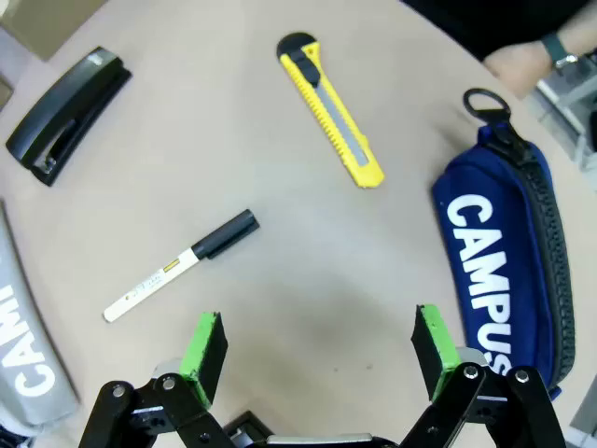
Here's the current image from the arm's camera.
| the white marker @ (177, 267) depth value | 23.6 cm |
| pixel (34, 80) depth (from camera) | 23.6 cm |
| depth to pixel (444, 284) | 25.9 cm |
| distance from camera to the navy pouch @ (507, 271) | 21.4 cm |
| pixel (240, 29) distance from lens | 26.2 cm |
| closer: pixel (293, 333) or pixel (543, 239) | pixel (543, 239) |
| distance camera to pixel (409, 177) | 26.4 cm |
